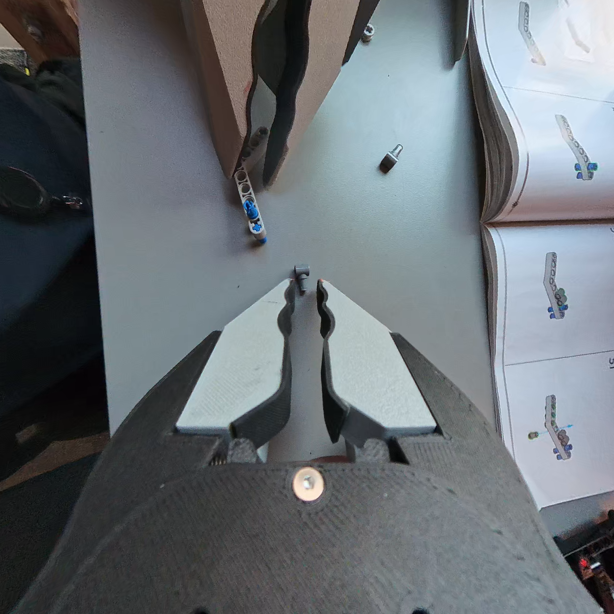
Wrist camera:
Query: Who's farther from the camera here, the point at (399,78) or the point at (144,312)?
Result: The point at (399,78) is more distant.
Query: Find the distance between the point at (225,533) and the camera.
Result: Close to 1.7 inches.
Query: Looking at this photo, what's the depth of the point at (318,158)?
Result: 6.3 inches from the camera.
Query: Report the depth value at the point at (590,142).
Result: The depth is 6.2 inches.
